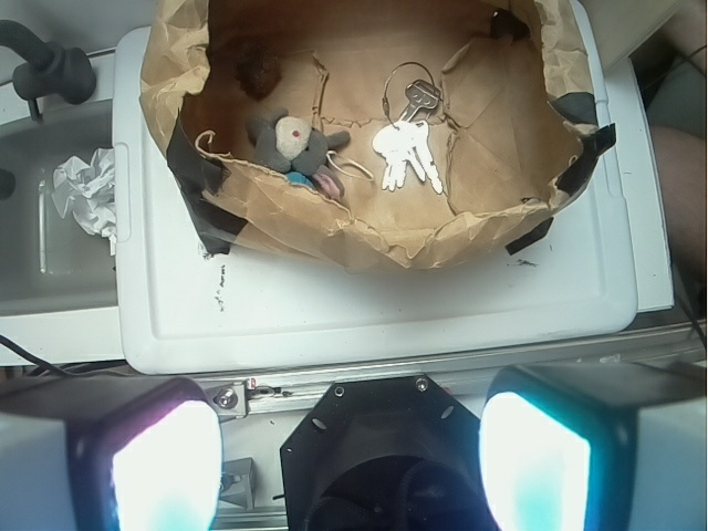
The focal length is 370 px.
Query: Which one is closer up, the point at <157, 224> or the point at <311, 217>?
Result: The point at <311, 217>
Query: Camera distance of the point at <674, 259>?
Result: About 29.0 cm
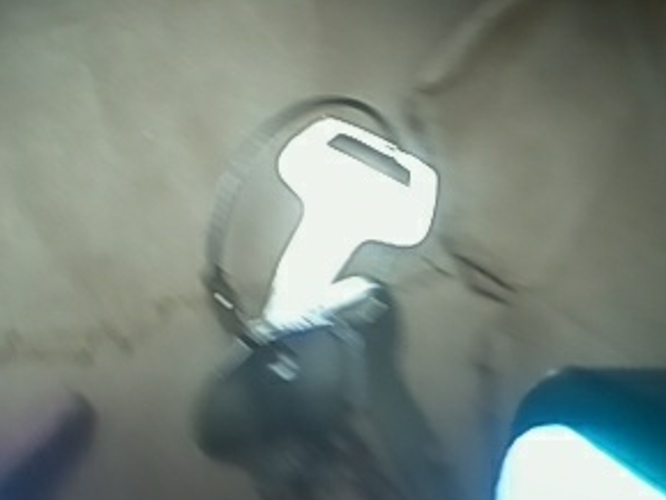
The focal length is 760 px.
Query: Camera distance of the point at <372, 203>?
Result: About 16.2 cm
